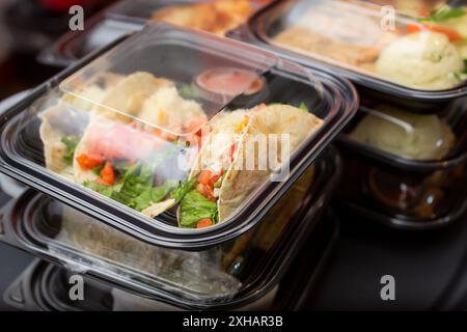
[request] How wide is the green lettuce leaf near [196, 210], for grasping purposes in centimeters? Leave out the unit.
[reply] 2.4
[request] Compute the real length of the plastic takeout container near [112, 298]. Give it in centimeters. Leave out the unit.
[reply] 24.1
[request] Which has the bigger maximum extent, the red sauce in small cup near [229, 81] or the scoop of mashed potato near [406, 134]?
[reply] scoop of mashed potato
